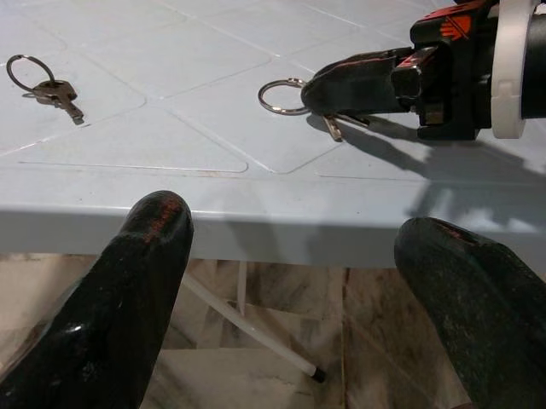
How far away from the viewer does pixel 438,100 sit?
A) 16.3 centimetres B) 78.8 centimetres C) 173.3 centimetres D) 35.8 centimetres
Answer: A
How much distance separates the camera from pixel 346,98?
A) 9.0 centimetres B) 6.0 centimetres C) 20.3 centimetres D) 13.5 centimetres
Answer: C
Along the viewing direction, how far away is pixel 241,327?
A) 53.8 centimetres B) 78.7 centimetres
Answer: B
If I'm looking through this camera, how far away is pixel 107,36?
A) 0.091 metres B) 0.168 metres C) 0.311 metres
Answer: C
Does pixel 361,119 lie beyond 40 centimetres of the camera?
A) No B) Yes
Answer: A
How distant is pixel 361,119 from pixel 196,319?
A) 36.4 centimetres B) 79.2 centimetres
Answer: B
